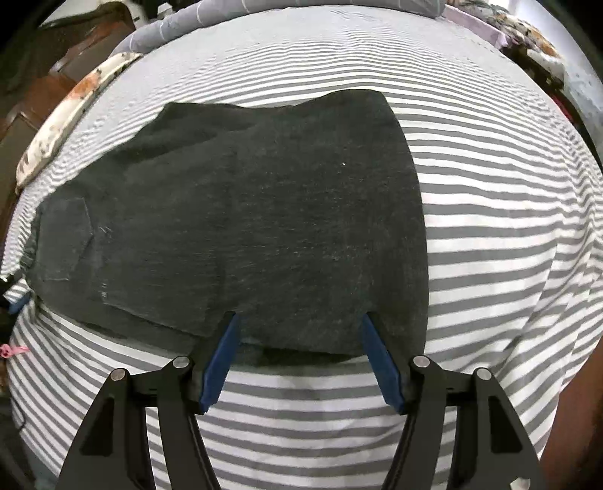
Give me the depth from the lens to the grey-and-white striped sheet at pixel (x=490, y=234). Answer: 12.9 cm
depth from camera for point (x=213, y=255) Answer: 14.3 cm
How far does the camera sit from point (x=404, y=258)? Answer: 12.7 cm
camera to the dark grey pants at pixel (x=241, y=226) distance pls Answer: 14.7 cm
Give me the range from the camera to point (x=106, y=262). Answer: 15.6 cm
